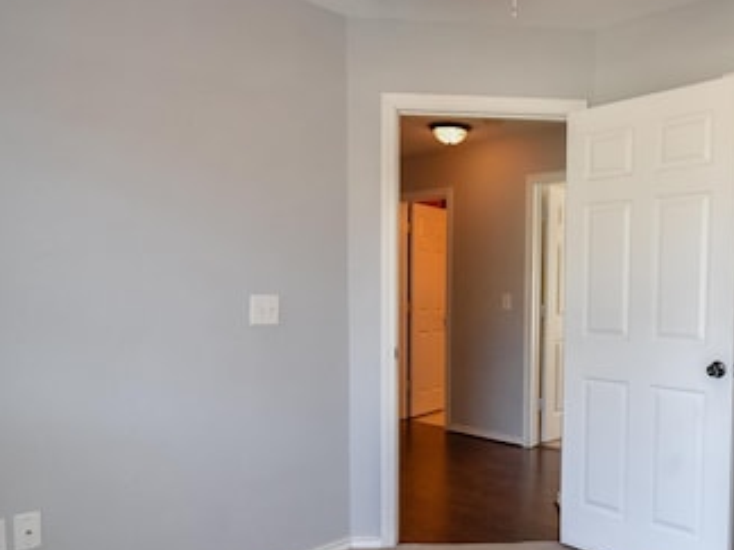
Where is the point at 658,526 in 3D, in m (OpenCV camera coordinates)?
(1.21, 1.05, 2.50)

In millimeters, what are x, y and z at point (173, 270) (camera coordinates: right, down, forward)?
(-678, -4, 2645)

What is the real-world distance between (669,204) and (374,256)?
1319mm

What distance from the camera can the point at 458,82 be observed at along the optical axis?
306 cm

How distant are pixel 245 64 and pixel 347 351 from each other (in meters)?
1.26

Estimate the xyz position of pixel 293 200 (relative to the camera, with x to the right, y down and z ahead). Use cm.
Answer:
(-28, -31, 298)

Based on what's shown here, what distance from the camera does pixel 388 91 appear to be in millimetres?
3120

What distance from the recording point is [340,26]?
3127 mm

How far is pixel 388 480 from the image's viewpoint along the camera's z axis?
3.06 meters

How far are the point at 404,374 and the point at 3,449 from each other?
4.32m

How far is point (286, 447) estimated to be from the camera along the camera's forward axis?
2.92 m

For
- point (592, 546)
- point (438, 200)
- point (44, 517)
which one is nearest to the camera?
point (44, 517)

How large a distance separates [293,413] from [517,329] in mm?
2558

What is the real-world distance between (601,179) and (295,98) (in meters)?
1.35

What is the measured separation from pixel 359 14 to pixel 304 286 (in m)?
1.22

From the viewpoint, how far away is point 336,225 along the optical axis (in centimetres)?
310

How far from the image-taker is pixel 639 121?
2664 millimetres

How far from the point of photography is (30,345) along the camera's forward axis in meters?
2.33

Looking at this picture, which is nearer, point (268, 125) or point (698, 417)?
point (698, 417)

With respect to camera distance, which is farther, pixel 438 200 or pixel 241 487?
pixel 438 200

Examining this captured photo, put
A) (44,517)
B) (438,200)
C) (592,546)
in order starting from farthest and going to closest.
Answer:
1. (438,200)
2. (592,546)
3. (44,517)

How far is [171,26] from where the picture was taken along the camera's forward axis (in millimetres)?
2678

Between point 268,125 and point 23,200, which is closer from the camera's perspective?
point 23,200
